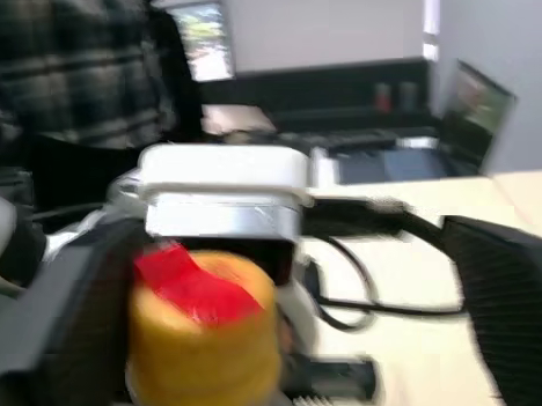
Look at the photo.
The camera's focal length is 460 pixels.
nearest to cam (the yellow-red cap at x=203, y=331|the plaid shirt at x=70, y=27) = yellow-red cap
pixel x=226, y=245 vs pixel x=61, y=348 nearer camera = pixel x=61, y=348
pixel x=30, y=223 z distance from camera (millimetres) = 344
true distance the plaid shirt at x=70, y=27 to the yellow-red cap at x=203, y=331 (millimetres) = 856
